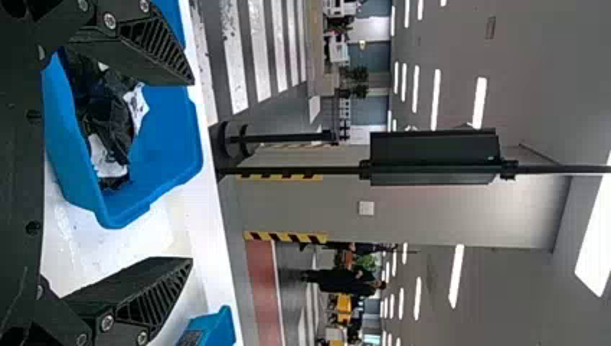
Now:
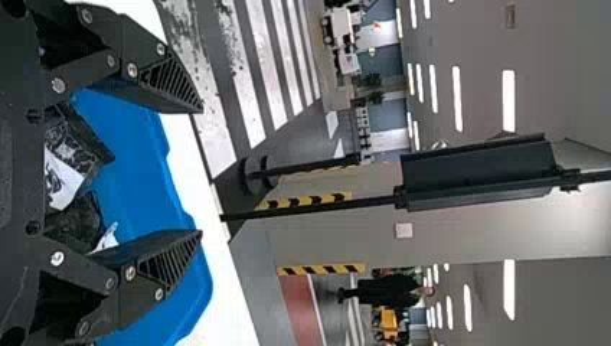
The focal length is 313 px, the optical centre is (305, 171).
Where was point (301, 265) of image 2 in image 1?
[267, 232]
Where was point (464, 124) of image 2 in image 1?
[438, 126]
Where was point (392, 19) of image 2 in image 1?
[387, 16]
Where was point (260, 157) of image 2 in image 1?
[240, 124]
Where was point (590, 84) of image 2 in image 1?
[545, 97]
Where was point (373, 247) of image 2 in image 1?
[337, 220]
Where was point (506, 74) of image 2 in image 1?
[480, 81]
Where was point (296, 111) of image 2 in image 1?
[280, 88]
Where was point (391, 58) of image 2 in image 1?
[380, 54]
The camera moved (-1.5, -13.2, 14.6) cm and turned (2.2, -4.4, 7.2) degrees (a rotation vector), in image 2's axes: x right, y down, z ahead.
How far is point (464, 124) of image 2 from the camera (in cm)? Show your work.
Same point in image 1: (438, 126)
Lens distortion: small
With the camera's turn undone = (438, 126) rotated by (-2.2, 4.4, -7.2) degrees = (460, 118)
Parallax in y = 118 - 124 = -6 px, too small to triangulate
Depth ≈ 578.6 cm
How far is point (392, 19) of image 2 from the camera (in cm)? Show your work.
Same point in image 1: (387, 16)
Lens distortion: small
With the camera's turn undone = (387, 16) rotated by (-2.2, 4.4, -7.2) degrees = (392, 17)
Parallax in y = 17 - 19 = -2 px, too small to triangulate
Depth ≈ 1083.6 cm
